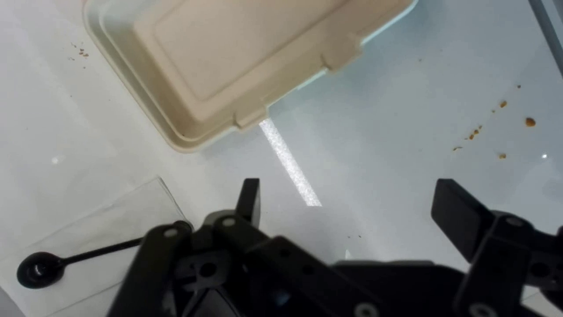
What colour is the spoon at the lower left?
The spoon is black.

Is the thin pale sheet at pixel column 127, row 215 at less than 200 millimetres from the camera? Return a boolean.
False

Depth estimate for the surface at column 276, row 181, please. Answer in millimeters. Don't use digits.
Three hundred four millimetres.

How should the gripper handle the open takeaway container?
It should grasp the container gently by its rim, so as not to crush its thin walls.

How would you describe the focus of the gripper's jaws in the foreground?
Slightly soft

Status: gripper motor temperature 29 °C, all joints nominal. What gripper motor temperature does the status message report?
29 °C

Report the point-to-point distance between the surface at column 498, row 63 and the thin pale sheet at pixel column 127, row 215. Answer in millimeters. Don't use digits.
Three hundred sixty-four millimetres.

